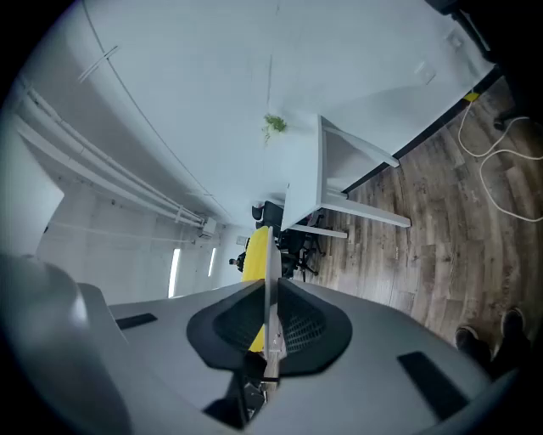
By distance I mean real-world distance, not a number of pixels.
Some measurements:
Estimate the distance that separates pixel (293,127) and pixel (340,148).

45 centimetres

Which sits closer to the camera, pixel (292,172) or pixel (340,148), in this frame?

pixel (340,148)

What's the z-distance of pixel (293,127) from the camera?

68 centimetres

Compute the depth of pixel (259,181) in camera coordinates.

168 centimetres

